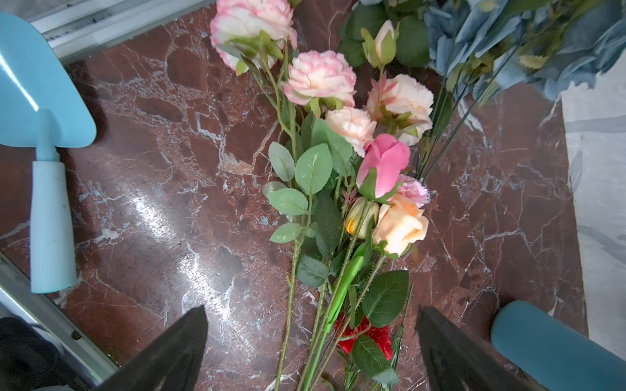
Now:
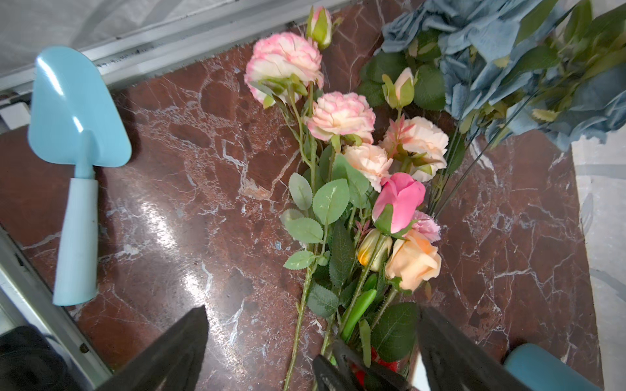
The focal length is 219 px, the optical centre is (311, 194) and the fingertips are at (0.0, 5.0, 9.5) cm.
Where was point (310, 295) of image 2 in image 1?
[299, 267]
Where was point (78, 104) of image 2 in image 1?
[29, 80]
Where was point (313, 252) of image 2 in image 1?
[300, 224]
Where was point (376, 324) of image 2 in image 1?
[366, 291]
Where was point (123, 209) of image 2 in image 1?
[96, 192]
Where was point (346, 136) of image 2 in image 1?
[326, 100]
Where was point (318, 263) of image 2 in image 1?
[305, 235]
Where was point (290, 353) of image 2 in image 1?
[284, 325]
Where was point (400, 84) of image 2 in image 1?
[380, 39]
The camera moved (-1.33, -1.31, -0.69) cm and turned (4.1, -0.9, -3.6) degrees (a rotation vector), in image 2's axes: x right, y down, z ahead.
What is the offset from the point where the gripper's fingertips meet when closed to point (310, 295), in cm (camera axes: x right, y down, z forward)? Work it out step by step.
Match in image 1: (299, 267)
Lens distortion: small
Without the rotation = (299, 267) rotated by (-4.1, 0.9, 3.6) degrees = (297, 284)
Disparity in x = 297 - 310 = -13 px
Pixels from centre = 297 - 311 = -14 px
Depth = (focal length * move right - pixels from centre * move ahead) / disparity = (219 * (-1.33) - (-14) * (-0.69)) / (-13) = (-291.27 - 9.66) / (-13) = -300.93 / (-13) = 23.1 cm
Right of the camera ≈ -0.1 cm
Down from the camera ≈ 10.1 cm
From the fingertips = (right, down, depth) - fingertips = (-0.1, 10.1, 23.1) - (0.0, 5.0, 9.5) = (-0.1, 5.1, 13.6) cm
If I closed now, would that point be between the fingertips? no
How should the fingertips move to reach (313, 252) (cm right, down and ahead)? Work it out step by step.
Match in image 1: (300, 224)
Lens distortion: small, but non-square pixels can throw off triangulation
Depth ≈ 24.5 cm
Right of the camera ≈ 0.2 cm
Down from the camera ≈ 6.1 cm
From the fingertips = (right, down, depth) - fingertips = (0.2, 6.1, 24.5) - (0.0, 5.0, 9.5) = (0.2, 1.1, 15.0) cm
If I closed now, would that point be between the fingertips? no
